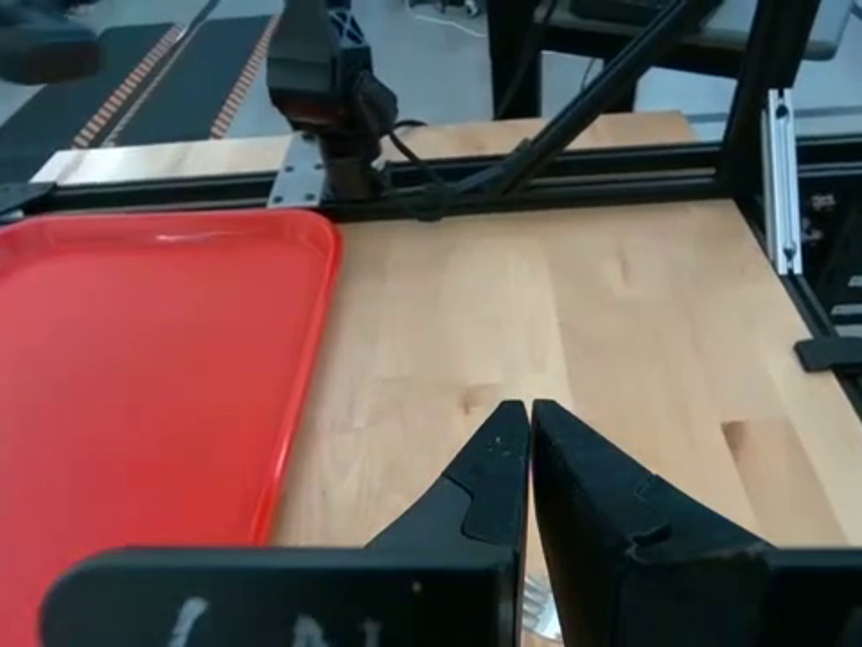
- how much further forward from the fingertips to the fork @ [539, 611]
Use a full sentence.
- Projected onto the approach axis, the distance from the fingertips to the fork @ [539, 611] comes to 14.2 centimetres.
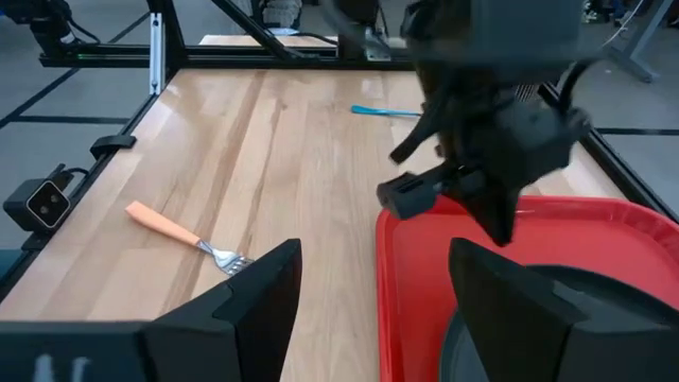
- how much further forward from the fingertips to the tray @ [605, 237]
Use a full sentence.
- Projected onto the approach axis, the distance from the fingertips to the tray @ [605, 237] comes to 25.0 centimetres.
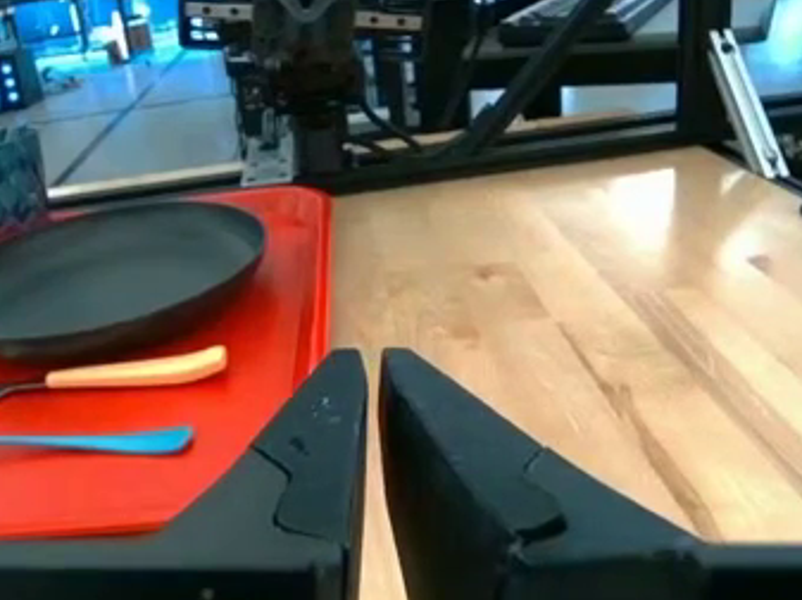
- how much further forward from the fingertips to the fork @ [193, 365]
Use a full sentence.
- Projected onto the approach axis, the distance from the fingertips to the fork @ [193, 365] comes to 31.5 centimetres.
